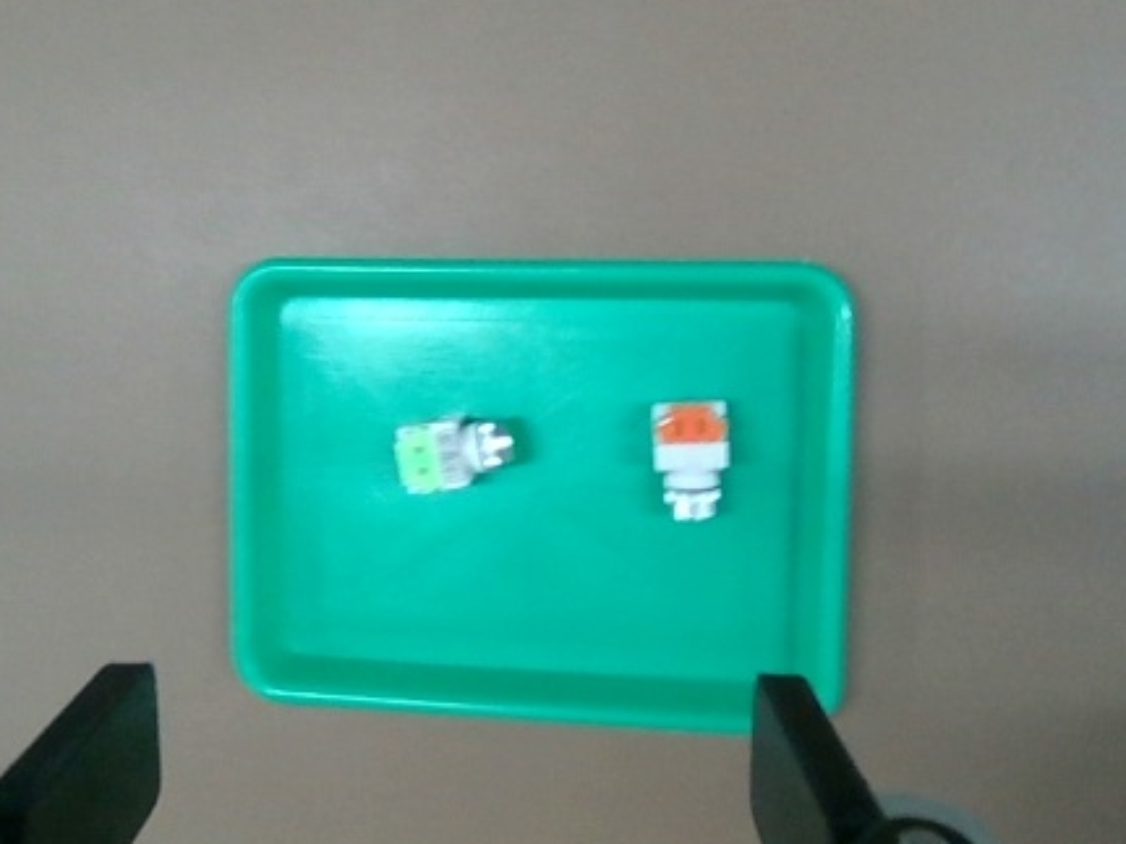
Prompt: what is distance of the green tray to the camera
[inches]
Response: About 22.6 inches.

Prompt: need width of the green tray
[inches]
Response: About 13.3 inches.

